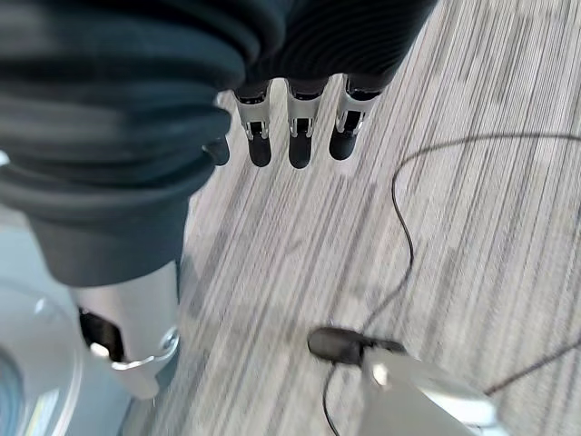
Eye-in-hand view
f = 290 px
Could you estimate how far the spot at pixel (x=451, y=106) is from the camera? (Unit: millimetres) Answer in a sentence.
The image puts the spot at pixel (x=451, y=106) at a depth of 607 millimeters.
Could you estimate how far the spot at pixel (x=453, y=325) is from the camera? (Unit: millimetres) Answer in a sentence.
The image puts the spot at pixel (x=453, y=325) at a depth of 549 millimeters.
Could you estimate how far the spot at pixel (x=506, y=145) is from the camera? (Unit: millimetres) Answer in a sentence.
The image puts the spot at pixel (x=506, y=145) at a depth of 580 millimeters.
Could you estimate how far the spot at pixel (x=484, y=128) is from the camera? (Unit: millimetres) Answer in a sentence.
The image puts the spot at pixel (x=484, y=128) at a depth of 591 millimeters.
